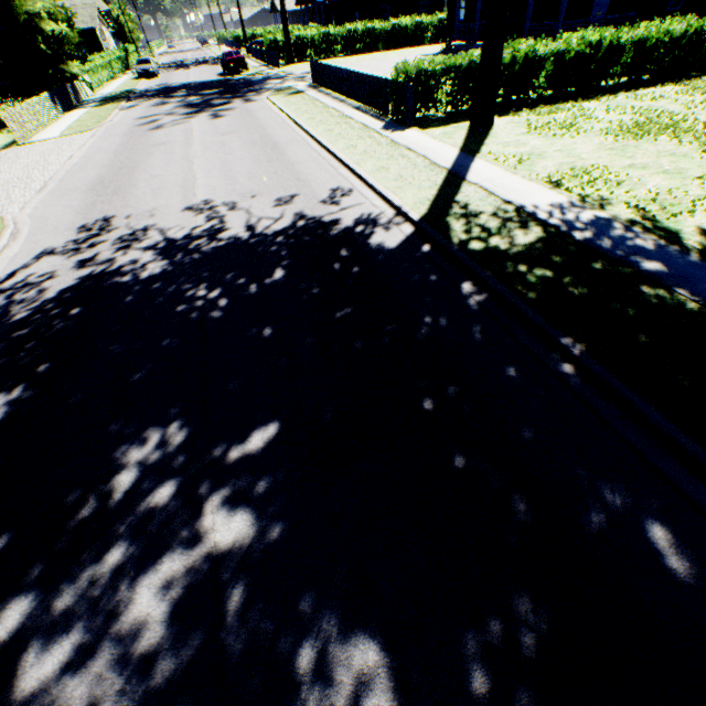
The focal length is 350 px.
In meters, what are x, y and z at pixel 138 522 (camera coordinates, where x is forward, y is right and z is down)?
(3.33, -2.02, 1.60)

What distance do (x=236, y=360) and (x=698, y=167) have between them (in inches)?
447

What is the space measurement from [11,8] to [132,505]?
32.3 metres

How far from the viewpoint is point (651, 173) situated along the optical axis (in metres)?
8.31

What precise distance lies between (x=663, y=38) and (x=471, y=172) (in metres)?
14.4

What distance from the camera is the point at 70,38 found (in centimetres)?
2367

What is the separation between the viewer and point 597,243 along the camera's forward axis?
609 cm

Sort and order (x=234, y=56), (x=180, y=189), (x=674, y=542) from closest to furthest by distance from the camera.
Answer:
(x=674, y=542)
(x=180, y=189)
(x=234, y=56)

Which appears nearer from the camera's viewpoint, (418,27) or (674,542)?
(674,542)

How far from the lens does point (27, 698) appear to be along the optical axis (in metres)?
2.49

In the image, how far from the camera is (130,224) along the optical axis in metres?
8.66

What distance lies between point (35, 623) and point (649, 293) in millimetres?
7657

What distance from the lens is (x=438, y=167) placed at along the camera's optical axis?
376 inches

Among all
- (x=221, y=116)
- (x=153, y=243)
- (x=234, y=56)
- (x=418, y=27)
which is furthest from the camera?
(x=418, y=27)

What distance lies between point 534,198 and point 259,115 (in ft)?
51.2

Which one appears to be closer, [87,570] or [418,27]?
[87,570]

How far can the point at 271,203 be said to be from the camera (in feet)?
29.2

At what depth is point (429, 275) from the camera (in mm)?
5988

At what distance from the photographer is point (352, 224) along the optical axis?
766 centimetres

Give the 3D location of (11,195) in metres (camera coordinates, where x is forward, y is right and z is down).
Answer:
(11.01, -10.65, -4.90)

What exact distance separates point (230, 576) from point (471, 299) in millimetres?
4625

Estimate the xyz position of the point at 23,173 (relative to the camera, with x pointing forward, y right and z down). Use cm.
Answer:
(1270, -1185, -645)

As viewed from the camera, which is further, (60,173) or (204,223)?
(60,173)
